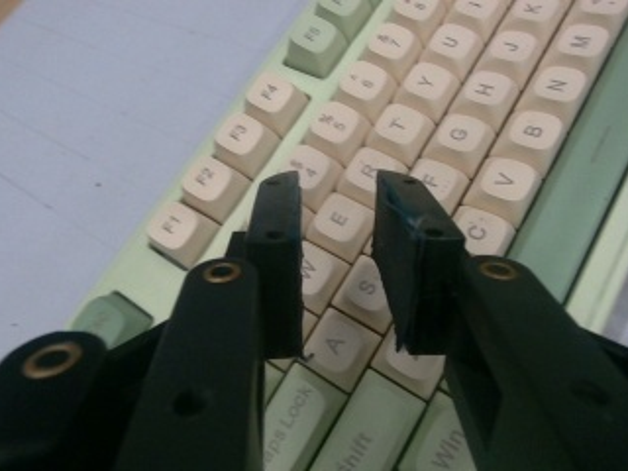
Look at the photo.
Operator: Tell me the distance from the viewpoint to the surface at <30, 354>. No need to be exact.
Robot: 60 mm.
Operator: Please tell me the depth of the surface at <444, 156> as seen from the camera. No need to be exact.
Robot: 132 mm.
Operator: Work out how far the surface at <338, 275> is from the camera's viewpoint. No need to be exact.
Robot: 127 mm.
